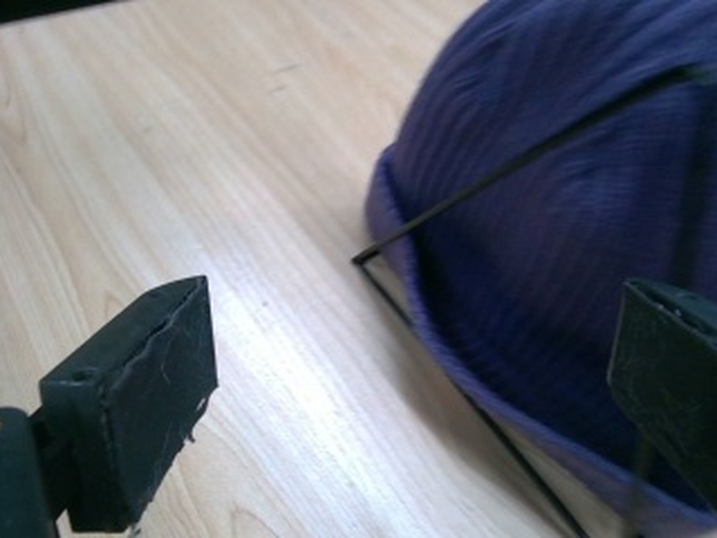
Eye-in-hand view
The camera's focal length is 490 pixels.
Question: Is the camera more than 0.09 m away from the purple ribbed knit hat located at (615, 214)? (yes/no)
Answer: Yes

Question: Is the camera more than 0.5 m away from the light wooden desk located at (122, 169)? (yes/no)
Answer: No

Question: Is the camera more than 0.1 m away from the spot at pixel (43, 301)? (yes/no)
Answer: Yes

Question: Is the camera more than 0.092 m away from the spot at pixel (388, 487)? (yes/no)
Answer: Yes

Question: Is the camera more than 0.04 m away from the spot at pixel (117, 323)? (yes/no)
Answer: Yes

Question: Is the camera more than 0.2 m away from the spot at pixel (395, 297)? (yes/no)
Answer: Yes

